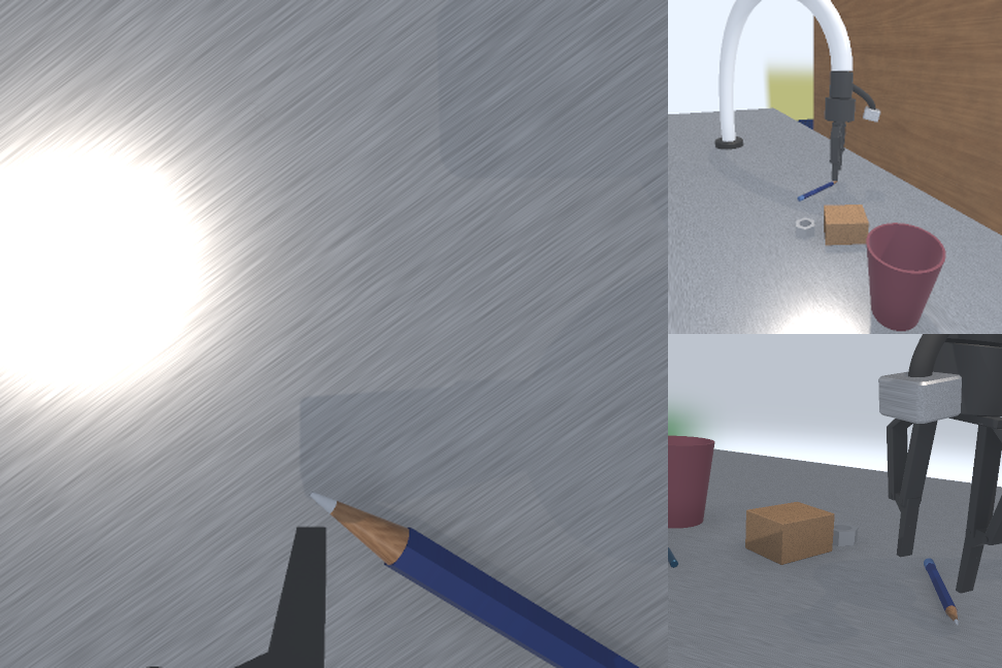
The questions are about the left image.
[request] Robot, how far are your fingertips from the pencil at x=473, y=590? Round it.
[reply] roughly 3 cm
